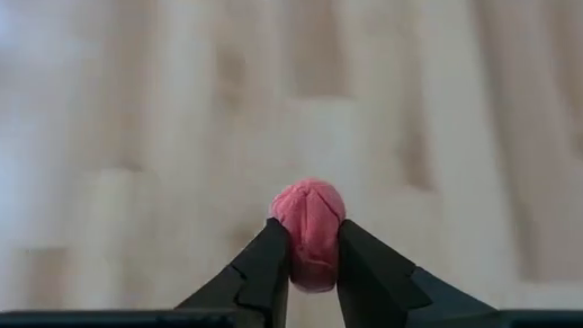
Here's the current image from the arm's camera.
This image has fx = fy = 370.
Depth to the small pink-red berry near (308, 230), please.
~9.6 centimeters

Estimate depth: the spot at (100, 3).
~27.9 centimeters

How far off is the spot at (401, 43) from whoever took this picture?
~25.5 centimeters

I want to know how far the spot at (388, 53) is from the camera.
~25.2 centimeters

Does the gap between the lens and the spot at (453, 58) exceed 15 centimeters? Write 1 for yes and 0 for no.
1

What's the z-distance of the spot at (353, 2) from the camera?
~26.7 centimeters

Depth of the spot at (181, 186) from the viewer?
~22.9 centimeters

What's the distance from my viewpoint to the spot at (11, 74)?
~26.2 centimeters

